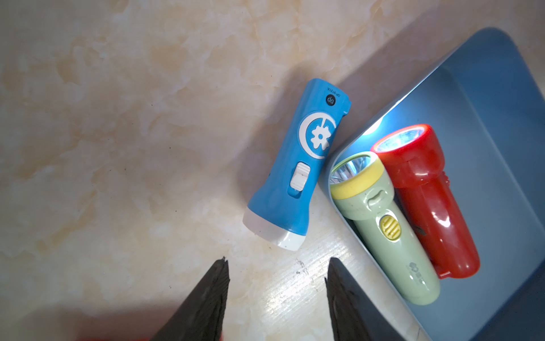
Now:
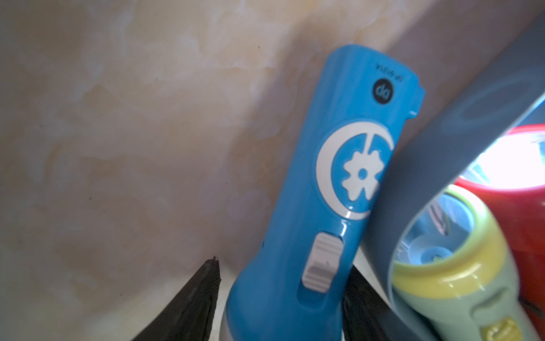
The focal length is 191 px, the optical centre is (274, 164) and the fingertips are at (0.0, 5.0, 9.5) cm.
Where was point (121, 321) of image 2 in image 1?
[173, 229]
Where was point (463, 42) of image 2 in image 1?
[381, 83]
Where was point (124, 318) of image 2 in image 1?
[175, 228]
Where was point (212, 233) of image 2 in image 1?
[236, 177]
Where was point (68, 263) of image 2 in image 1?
[149, 186]
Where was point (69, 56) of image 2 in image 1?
[174, 71]
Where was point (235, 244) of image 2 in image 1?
[248, 185]
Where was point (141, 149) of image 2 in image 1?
[202, 122]
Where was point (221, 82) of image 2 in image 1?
[250, 92]
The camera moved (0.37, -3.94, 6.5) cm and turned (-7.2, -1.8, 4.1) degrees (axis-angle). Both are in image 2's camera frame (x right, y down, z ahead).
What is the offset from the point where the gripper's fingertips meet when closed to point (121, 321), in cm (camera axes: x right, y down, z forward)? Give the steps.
Match in image 1: (173, 229)
Lens distortion: small
Without the rotation = (173, 229) rotated by (7.2, 1.8, -4.1) degrees = (188, 209)
Shift in y = 209 - 321 = -112 px
Pixels from centre = 209 - 164 = 45 px
Depth = (focal length * move down - pixels from centre * move ahead) / shift = (191 * (-3.94) - 45 * 6.5) / (-112) = (-752.54 - 292.5) / (-112) = -1045.04 / (-112) = 9.3 cm
Right of the camera ~ -7.5 cm
Down from the camera ~ 7.2 cm
From the fingertips = (right, down, depth) - fingertips = (-7.5, 7.2, 9.3) - (0.0, 5.0, 9.5) = (-7.5, 2.2, -0.2) cm
Would closing now pinch that exact spot? no
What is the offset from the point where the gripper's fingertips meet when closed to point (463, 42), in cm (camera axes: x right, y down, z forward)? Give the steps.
Match in image 1: (381, 83)
Lens distortion: small
Without the rotation = (381, 83) rotated by (7.2, 1.8, -4.1) degrees = (389, 42)
Shift in x = 389 - 463 = -74 px
Pixels from centre = 389 - 274 = 115 px
Depth = (focal length * move right - pixels from centre * move ahead) / shift = (191 * 0.37 - 115 * 6.5) / (-74) = (70.67 - 747.5) / (-74) = -676.83 / (-74) = 9.1 cm
Right of the camera ~ 9.1 cm
Down from the camera ~ -5.5 cm
From the fingertips = (right, down, depth) - fingertips = (9.1, -5.5, 9.1) - (0.0, 5.0, 9.5) = (9.1, -10.5, -0.4) cm
Would closing now pinch that exact spot? no
